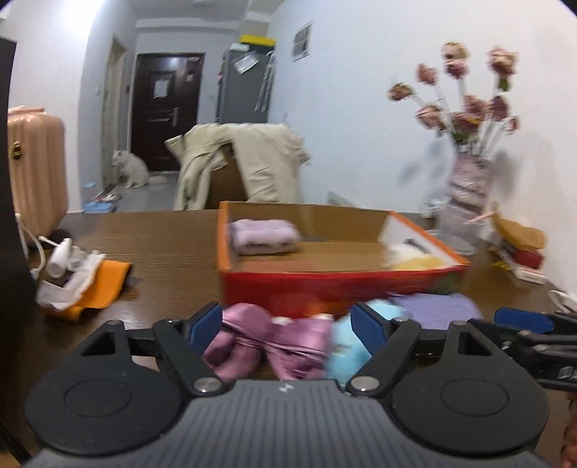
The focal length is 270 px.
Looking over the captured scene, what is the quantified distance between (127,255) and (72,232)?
18.1 centimetres

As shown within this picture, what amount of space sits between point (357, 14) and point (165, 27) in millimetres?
3617

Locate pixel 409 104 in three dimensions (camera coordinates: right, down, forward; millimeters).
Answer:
(508, -568, 938)

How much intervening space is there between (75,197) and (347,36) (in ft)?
8.760

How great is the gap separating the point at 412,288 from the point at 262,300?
17.9 cm

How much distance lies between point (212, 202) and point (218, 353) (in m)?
0.931

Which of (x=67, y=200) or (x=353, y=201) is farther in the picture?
(x=353, y=201)

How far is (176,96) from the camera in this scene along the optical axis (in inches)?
146.84

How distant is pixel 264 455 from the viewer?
0.037 meters

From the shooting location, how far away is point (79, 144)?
186.7 cm

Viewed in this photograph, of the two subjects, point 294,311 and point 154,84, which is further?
point 154,84

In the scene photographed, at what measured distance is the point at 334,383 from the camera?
60mm

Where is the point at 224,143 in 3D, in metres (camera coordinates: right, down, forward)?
(-0.256, -0.394, 1.022)

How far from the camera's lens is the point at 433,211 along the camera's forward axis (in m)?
0.756

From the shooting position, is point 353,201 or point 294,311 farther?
point 353,201

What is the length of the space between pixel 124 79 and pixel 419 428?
14.746 ft

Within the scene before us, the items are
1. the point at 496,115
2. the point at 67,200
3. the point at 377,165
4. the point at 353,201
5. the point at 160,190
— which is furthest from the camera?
the point at 160,190

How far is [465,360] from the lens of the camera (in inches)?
2.38

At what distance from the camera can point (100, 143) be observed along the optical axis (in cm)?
246.8

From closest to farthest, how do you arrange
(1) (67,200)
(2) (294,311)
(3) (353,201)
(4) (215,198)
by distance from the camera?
(2) (294,311) → (1) (67,200) → (4) (215,198) → (3) (353,201)

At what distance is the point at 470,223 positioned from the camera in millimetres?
527

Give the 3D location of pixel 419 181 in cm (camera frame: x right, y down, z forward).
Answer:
(51.7, -23.1, 94.9)

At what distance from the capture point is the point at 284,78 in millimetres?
2275
